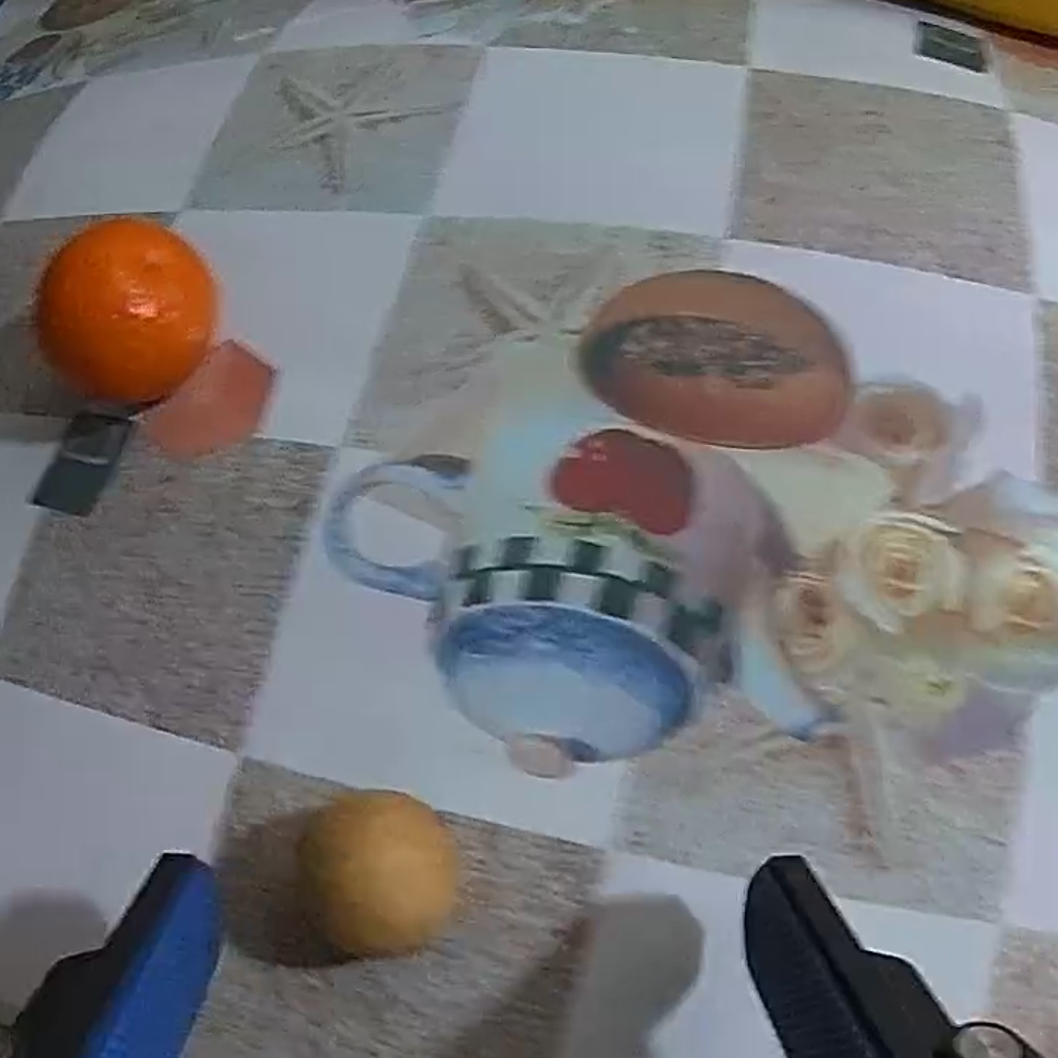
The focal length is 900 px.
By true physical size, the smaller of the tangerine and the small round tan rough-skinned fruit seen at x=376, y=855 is the small round tan rough-skinned fruit.
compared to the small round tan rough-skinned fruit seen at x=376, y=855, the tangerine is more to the left in this shot.
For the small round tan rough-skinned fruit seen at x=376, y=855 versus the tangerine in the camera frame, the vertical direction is down.
